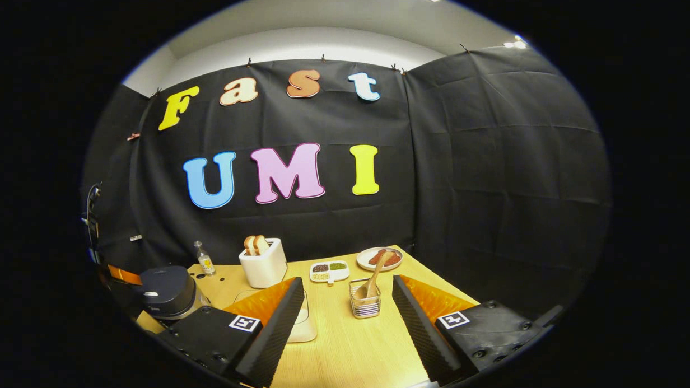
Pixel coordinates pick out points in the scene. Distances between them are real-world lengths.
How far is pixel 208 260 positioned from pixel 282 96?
104.4 cm

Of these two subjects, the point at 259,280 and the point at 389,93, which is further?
the point at 389,93

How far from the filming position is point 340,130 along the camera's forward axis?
0.979m

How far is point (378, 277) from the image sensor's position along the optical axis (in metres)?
0.607

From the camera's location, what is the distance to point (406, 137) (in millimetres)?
1143

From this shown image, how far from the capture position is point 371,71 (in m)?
1.083

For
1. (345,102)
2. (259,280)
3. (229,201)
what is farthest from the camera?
(345,102)

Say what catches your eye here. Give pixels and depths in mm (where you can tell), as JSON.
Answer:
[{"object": "pale ceiling", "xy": [323, 21]}, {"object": "cooker", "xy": [166, 293]}, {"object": "holder", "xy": [365, 304], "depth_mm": 374}]

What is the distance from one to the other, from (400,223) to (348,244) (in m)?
0.386

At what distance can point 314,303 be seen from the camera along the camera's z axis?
1.539 feet

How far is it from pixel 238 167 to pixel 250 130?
0.755 feet

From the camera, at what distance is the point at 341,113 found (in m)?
0.984

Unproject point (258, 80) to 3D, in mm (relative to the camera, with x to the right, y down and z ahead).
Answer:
(-518, -781, 773)

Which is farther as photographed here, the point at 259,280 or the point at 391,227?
the point at 391,227

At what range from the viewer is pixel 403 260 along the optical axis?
28.15 inches

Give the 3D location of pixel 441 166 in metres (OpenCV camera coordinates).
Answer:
(0.616, -0.203, 1.019)

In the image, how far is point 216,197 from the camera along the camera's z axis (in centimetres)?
74.1

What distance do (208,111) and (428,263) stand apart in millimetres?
1763
